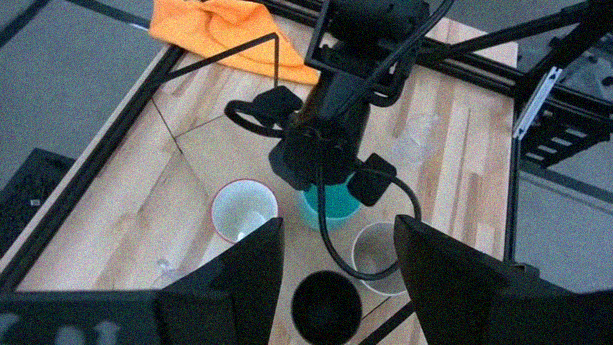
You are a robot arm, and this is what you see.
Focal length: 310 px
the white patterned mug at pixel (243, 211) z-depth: 0.454 m.
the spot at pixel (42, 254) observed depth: 0.467 m.
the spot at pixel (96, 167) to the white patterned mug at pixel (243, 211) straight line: 0.281 m.
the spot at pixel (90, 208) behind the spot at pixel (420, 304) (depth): 0.416 m.
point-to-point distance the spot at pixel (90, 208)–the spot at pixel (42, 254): 0.089 m.
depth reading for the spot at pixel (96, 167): 0.520 m.
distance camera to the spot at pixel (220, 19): 0.673 m.
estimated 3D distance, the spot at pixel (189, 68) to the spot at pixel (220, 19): 0.316 m.
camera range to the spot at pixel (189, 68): 0.425 m.
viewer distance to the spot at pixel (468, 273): 0.065 m.
